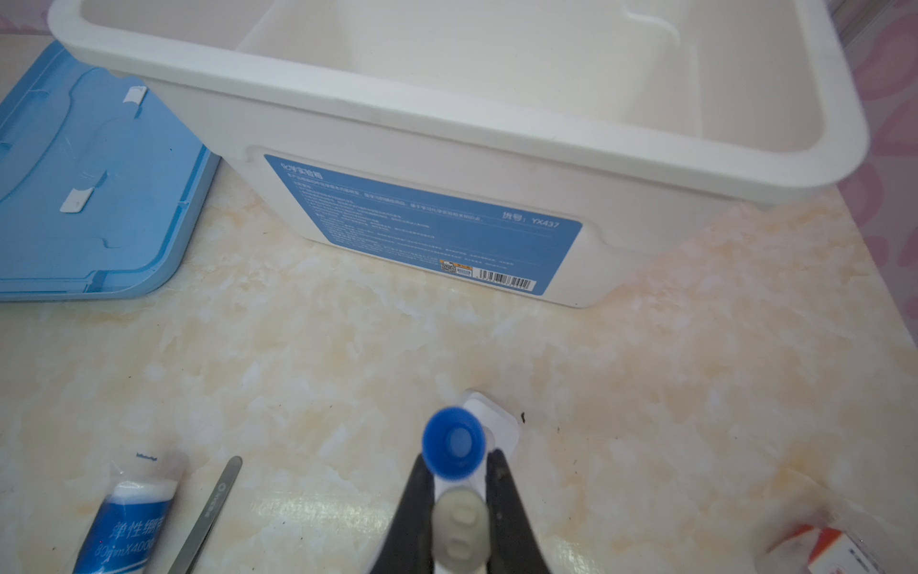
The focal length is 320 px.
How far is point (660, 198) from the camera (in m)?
0.130
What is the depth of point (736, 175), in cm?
10.2
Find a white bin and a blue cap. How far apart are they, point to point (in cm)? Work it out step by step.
White bin: at (514, 144), depth ≈ 11.4 cm
Blue cap: at (454, 443), depth ≈ 8.1 cm
Gap across the image ≈ 8.7 cm
Depth gap = 11.4 - 8.1 = 3.3 cm
Straight-line distance = √(gap across the image² + depth gap²) = √(8.7² + 3.3²) = 9.3 cm
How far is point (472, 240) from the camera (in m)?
0.203
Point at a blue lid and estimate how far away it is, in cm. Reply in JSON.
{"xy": [106, 170], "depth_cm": 32.1}
